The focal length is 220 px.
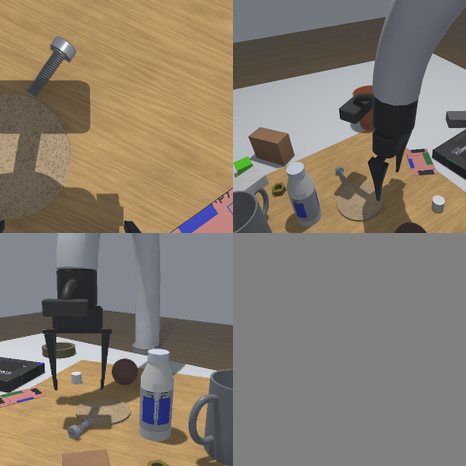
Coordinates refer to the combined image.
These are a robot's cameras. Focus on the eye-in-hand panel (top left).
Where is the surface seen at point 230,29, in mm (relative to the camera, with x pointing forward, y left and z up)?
(191, -90, 70)

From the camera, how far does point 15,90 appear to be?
0.524ft

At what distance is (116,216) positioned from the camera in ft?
0.56

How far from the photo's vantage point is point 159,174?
0.18 metres

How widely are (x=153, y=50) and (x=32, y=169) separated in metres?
0.13

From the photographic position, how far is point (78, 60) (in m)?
0.17

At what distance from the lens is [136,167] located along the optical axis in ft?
0.57

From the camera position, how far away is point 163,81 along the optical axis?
180 mm

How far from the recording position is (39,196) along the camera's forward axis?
15.6cm

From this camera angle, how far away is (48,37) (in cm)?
16.6

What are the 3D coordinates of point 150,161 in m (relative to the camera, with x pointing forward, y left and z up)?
(0.176, -0.026, -0.035)

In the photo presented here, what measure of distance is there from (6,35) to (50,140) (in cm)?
9.1

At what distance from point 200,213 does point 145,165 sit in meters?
0.06

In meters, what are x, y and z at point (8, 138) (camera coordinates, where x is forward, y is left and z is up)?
(0.154, 0.082, -0.017)

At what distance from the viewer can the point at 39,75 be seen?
0.15 meters
